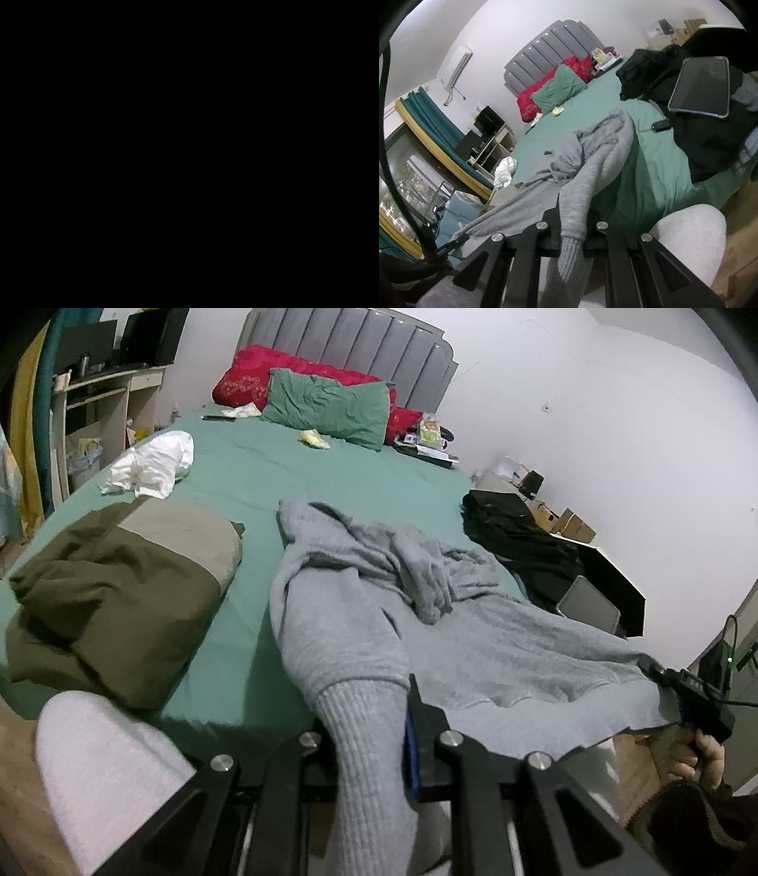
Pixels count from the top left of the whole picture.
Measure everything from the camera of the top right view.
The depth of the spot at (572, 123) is 84 cm.
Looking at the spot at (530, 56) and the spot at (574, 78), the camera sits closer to the spot at (574, 78).
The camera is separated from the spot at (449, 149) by 159 cm.
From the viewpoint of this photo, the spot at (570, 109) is 107 cm away.
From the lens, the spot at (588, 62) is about 132 cm away.
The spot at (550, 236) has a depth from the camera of 7 cm.
